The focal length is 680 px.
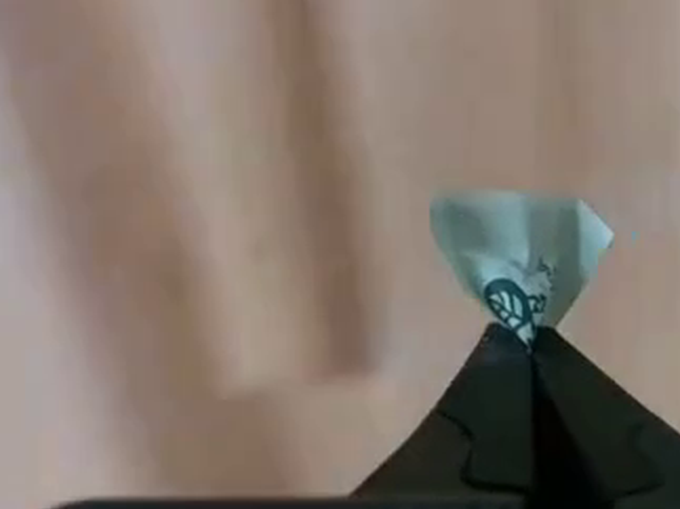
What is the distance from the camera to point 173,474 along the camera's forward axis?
205 millimetres

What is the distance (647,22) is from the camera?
152mm

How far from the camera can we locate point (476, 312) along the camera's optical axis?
0.582ft

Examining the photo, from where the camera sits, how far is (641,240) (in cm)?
16.5

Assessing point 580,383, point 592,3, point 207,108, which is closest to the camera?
point 580,383

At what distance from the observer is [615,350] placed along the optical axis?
0.568 feet

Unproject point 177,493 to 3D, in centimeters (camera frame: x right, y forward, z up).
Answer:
(-4.5, 20.6, -6.8)

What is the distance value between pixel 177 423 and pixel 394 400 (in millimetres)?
61

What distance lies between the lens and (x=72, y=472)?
210 millimetres

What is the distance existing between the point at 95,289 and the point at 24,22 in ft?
0.223

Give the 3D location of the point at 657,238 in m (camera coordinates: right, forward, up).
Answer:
(0.081, 0.164, 0.004)

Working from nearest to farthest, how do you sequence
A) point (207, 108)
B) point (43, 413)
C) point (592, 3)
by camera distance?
1. point (592, 3)
2. point (207, 108)
3. point (43, 413)

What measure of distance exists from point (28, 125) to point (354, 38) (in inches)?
3.34

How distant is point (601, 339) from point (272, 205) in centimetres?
9.3

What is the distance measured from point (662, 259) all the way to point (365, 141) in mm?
82

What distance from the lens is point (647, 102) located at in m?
0.156

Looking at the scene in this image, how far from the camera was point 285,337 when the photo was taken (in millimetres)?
188

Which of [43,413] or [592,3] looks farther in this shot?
[43,413]

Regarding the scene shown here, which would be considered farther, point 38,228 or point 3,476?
point 3,476

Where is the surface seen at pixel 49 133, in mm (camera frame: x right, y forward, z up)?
(-71, 186, 30)

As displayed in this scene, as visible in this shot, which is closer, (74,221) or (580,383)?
(580,383)

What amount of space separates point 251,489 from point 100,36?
12.6cm

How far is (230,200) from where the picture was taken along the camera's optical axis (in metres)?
0.182
